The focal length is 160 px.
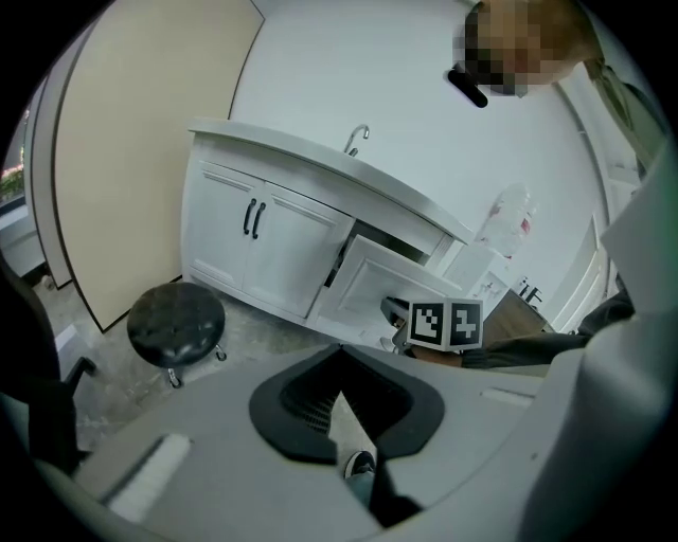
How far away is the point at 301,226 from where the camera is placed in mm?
473

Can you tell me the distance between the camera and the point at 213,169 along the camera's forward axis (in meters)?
0.39

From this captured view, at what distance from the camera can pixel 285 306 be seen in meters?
0.62

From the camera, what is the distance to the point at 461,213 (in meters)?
0.81

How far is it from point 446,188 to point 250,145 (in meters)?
0.97

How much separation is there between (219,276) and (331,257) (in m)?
0.48

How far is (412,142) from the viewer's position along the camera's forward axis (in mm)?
675

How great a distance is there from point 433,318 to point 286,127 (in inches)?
41.74

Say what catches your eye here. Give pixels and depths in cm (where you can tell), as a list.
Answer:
- black round stool (177, 319)
- beige panel (139, 139)
- faucet (354, 149): 63.2 cm
- white sink cabinet (217, 228): 48.4 cm

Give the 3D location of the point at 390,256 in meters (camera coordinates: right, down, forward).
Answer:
(0.090, -0.023, 0.271)

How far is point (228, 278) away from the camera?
0.58 metres

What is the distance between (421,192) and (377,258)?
772 mm

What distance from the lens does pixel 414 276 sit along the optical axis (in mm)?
285

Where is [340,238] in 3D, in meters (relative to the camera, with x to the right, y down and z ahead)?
(0.005, -0.096, 0.484)

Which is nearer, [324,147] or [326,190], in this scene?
[324,147]

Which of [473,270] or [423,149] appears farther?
[473,270]

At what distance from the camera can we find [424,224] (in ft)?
1.47

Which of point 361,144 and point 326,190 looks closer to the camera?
point 326,190
